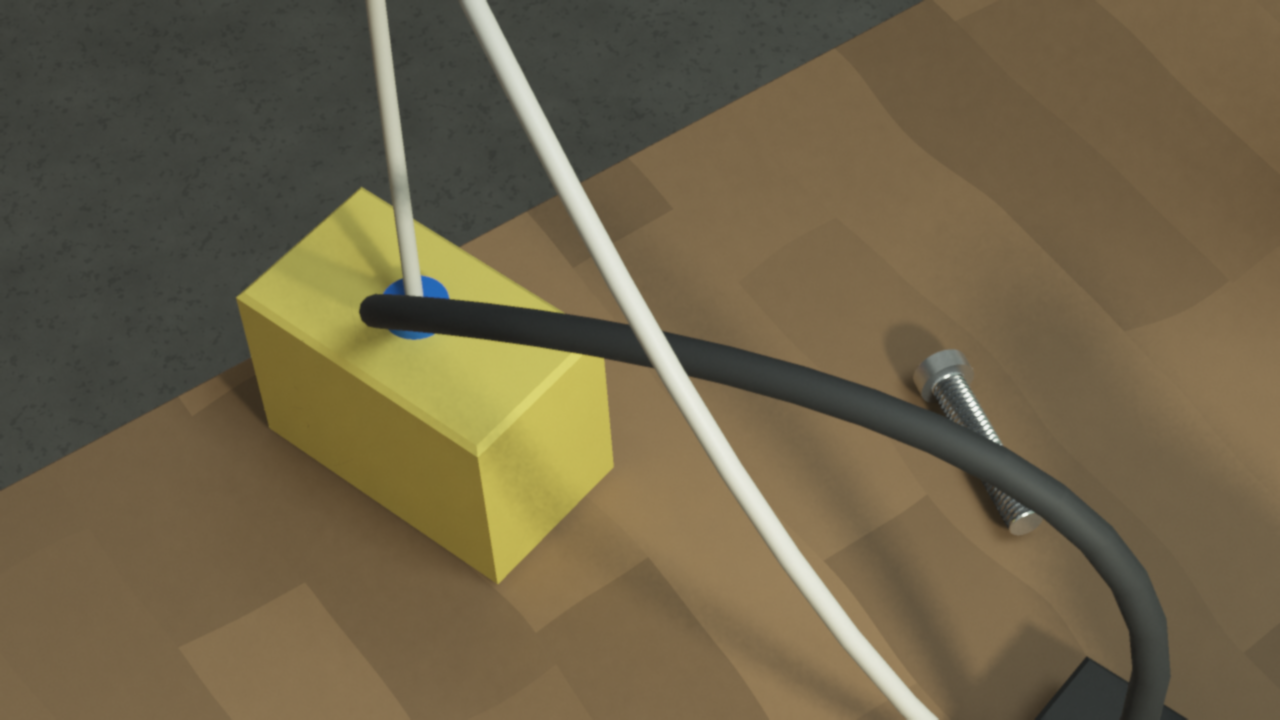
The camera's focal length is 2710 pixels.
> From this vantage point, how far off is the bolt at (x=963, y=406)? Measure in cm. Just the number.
86.6
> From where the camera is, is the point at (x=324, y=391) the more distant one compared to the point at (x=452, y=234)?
No
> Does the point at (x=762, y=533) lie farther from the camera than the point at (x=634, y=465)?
No
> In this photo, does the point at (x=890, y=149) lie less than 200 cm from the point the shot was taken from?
Yes
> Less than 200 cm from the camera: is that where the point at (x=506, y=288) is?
Yes
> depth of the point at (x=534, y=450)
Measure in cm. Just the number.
82.1
